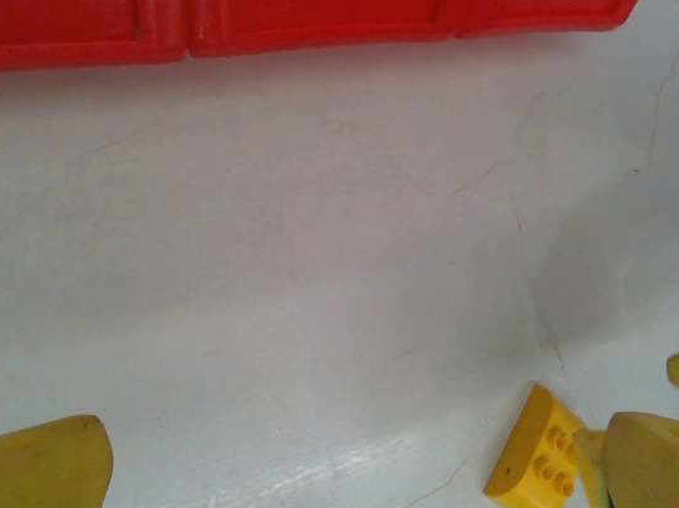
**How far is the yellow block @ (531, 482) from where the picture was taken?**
0.233 metres.

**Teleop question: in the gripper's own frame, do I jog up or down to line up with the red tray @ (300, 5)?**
Up.

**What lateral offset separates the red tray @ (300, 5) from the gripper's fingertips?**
Left: 0.019 metres.

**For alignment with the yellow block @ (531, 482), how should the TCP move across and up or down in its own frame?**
Right: 0.085 metres / down: 0.126 metres.

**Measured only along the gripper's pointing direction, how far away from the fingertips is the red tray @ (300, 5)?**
0.126 metres.

